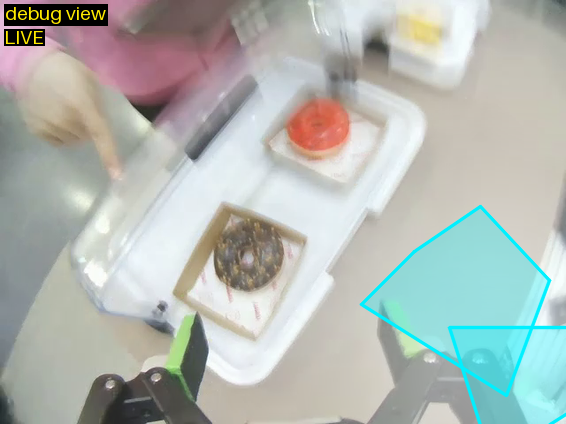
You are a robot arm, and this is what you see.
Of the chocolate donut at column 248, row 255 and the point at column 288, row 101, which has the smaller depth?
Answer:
The chocolate donut at column 248, row 255.
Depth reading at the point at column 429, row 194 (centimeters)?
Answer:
41.2 centimetres.
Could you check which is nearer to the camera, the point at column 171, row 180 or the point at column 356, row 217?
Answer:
The point at column 171, row 180.
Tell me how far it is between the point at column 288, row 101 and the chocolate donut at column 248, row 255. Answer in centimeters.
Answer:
26.0 centimetres.
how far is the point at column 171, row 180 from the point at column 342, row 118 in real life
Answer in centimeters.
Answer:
27.3 centimetres.
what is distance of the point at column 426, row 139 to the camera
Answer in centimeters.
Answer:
44.3 centimetres.
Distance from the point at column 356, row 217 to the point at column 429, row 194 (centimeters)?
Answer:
11.4 centimetres.
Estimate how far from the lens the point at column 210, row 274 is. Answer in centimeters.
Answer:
42.2 centimetres.
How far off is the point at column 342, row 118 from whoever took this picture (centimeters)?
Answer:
43.9 centimetres.
